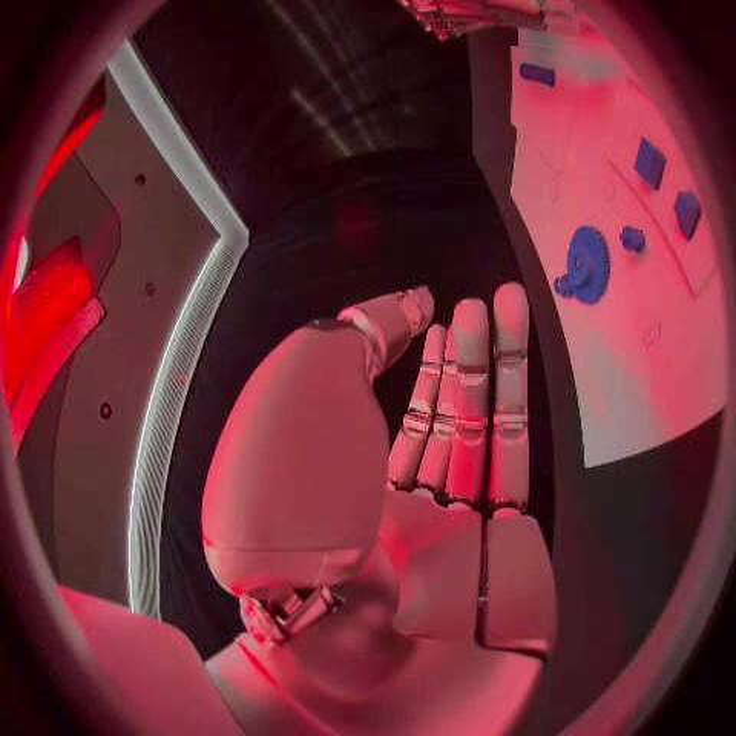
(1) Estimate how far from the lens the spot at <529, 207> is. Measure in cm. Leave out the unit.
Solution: 25.1
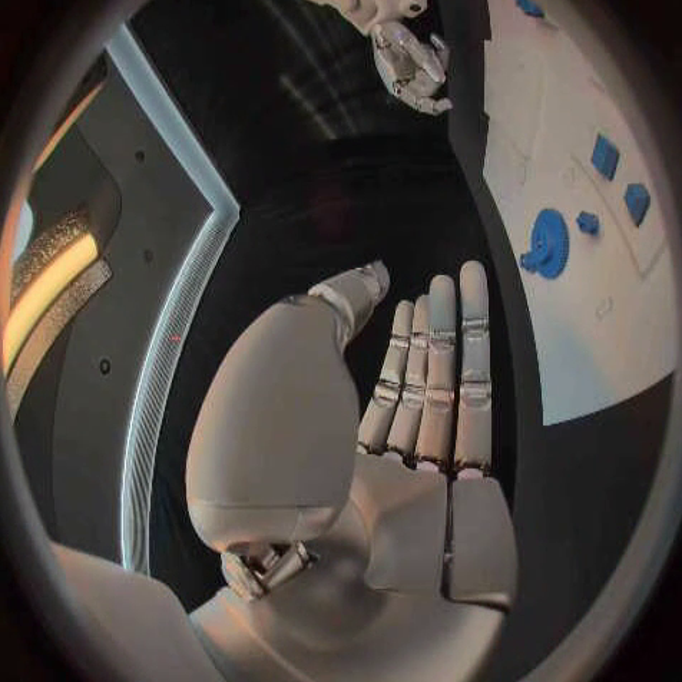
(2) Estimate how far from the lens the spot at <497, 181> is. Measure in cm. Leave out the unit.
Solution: 24.2
